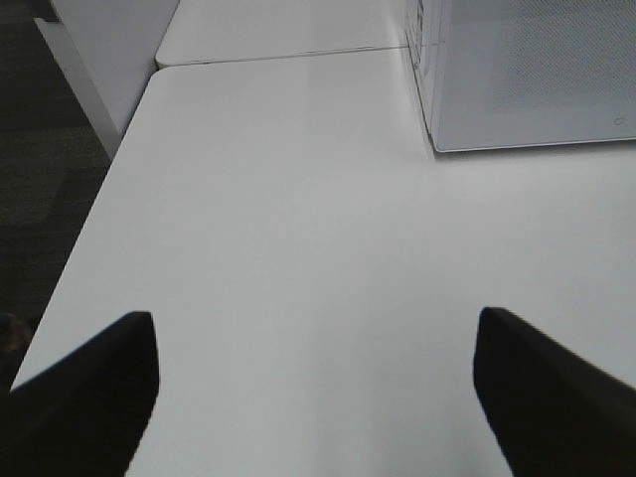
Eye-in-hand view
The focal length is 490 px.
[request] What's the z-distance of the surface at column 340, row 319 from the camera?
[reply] 39.9 cm from the camera.
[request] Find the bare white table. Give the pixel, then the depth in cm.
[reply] column 299, row 199, 49.7 cm
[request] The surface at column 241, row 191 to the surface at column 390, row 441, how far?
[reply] The distance is about 28.5 cm.
